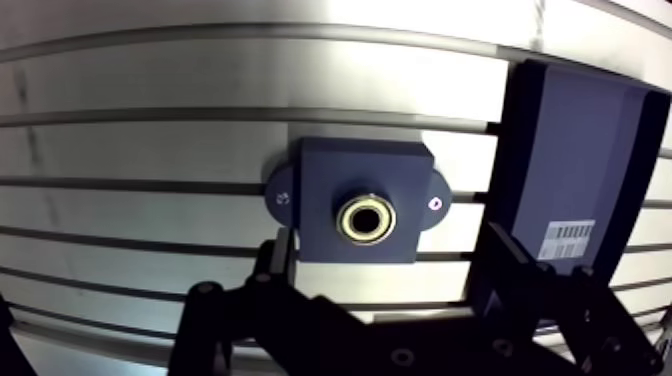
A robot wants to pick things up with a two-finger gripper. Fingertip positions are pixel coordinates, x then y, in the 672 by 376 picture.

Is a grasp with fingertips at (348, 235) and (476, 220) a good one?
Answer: No

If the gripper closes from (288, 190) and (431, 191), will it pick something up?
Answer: Yes

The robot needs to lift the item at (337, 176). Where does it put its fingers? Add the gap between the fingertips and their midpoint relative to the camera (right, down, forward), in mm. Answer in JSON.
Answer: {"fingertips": [[288, 195], [430, 201]], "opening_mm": 90, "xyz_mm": [25, 4, 239]}

